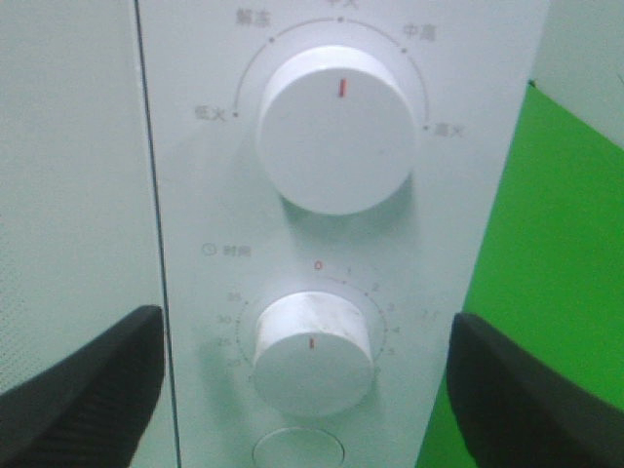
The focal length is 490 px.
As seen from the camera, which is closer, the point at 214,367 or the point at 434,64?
the point at 434,64

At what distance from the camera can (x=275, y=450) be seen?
183 millimetres

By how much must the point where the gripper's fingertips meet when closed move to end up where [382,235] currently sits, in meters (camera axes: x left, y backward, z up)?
(-0.020, -0.018, 0.026)

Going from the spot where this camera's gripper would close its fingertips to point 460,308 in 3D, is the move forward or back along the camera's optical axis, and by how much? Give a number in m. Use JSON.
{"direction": "forward", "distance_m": 0.034}

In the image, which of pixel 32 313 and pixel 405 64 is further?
pixel 32 313

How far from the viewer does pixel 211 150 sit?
0.405 feet

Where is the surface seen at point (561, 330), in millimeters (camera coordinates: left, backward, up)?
(-164, -325, -75)

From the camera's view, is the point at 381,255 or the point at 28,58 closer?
the point at 28,58

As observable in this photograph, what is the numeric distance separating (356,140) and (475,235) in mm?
55

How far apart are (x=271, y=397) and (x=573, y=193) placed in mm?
468

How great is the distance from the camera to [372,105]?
0.105 m

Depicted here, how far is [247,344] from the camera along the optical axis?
156mm

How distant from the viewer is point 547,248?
41.2cm

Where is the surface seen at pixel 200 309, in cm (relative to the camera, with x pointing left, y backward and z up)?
(3.4, -14.9, -2.8)

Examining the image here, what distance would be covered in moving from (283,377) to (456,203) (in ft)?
0.232

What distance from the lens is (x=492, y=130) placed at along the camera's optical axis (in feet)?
0.412

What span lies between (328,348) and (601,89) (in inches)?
27.97

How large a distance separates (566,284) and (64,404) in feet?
1.232

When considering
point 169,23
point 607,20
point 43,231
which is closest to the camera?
point 169,23

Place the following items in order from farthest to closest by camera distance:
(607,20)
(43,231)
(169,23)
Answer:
(607,20) > (43,231) > (169,23)

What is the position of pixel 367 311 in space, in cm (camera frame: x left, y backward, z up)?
(-1.7, -15.2, -3.0)

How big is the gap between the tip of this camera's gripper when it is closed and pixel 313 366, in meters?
0.025

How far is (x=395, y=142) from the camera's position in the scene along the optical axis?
0.356 ft

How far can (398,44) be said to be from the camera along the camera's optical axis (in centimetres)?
11.3

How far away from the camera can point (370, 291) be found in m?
0.149

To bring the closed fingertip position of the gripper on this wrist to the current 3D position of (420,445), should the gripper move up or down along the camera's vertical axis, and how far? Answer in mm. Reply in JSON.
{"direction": "down", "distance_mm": 56}

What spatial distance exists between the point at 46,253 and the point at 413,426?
0.138m
